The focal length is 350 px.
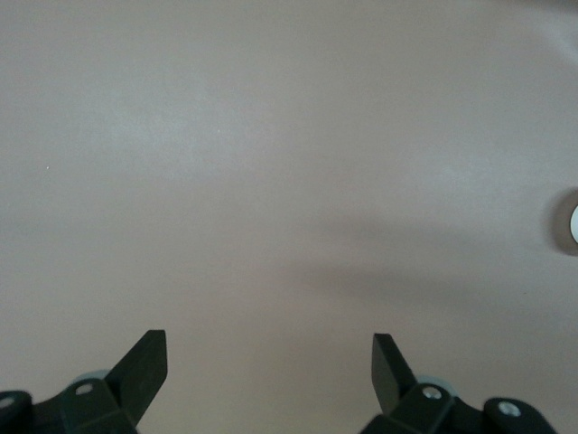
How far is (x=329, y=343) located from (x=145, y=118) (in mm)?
481

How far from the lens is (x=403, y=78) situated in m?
0.562

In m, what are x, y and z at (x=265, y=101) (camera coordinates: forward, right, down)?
(0.560, -0.043, -0.191)

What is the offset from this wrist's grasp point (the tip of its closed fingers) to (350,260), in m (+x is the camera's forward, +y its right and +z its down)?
(0.426, 0.110, 0.005)

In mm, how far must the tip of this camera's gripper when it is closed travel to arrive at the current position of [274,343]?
462

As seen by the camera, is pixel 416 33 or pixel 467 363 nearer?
pixel 416 33

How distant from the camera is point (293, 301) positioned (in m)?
0.595

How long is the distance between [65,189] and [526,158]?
765 millimetres

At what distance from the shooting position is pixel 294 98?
561 millimetres

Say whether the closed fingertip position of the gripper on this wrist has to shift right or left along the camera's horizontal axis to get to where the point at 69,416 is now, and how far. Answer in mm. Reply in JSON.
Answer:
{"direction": "left", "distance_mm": 50}

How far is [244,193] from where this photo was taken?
57.4cm

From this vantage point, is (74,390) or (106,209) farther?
(106,209)

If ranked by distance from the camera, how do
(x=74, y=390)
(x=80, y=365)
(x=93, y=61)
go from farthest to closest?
(x=80, y=365), (x=93, y=61), (x=74, y=390)

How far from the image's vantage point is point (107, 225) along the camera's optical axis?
1.886 feet

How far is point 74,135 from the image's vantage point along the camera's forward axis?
1.833 feet

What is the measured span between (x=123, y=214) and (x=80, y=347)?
24.3cm

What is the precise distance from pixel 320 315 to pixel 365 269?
10.9 cm

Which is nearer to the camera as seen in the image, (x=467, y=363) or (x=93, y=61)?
(x=93, y=61)

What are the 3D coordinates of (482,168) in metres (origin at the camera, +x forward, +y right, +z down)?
(0.580, 0.318, -0.087)

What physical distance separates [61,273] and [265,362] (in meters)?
0.374

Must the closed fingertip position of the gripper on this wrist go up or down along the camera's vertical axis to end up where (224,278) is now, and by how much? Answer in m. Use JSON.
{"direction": "down", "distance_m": 0.034}

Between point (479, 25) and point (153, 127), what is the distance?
547 millimetres

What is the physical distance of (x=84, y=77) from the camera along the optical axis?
1.805ft

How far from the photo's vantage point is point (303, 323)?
0.599m

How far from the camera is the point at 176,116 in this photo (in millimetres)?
559

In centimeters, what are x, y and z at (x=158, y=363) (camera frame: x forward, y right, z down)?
(14.4, -5.5, 5.9)

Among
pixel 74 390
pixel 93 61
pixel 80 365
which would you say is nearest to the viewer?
pixel 74 390
